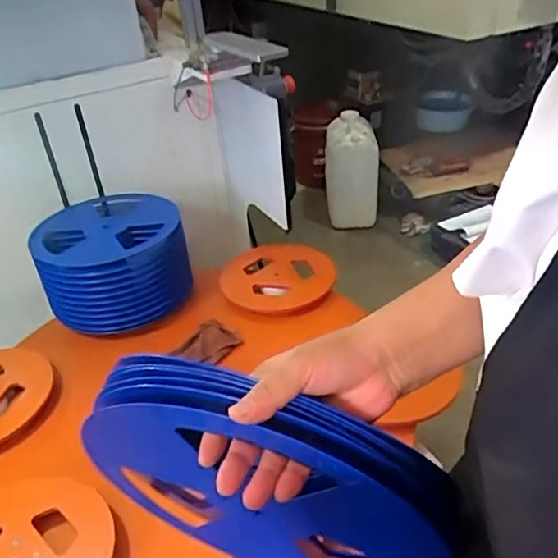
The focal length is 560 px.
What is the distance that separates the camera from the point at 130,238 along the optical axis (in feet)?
3.969

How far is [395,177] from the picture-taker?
2403 mm

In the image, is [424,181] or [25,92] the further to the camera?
[424,181]

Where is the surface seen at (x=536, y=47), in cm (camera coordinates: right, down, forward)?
(106.3, -95.8, 231.1)

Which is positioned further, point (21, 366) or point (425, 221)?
point (425, 221)

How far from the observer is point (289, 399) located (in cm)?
36.0

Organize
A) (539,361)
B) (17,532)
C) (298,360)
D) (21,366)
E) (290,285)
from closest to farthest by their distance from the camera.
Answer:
(539,361) < (298,360) < (17,532) < (21,366) < (290,285)

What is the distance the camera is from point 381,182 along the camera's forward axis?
2397 mm

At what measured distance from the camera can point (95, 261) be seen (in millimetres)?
1115

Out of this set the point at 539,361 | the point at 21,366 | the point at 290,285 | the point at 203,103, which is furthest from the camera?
the point at 203,103

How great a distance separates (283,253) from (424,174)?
1301 millimetres

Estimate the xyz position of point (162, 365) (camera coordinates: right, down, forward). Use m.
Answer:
(-0.085, 0.063, 0.406)

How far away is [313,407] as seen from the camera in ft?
1.206

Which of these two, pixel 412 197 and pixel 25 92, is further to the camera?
pixel 412 197

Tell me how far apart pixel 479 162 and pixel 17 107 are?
1982 mm

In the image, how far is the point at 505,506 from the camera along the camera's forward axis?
279mm

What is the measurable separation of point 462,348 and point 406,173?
2153mm

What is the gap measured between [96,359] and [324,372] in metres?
0.995

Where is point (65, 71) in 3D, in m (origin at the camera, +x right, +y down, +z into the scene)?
(-0.493, -0.478, 1.290)

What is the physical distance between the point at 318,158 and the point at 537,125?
2557 millimetres

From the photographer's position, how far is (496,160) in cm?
255.3

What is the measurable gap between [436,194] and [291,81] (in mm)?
1414

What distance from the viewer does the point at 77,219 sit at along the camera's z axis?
128.9 cm
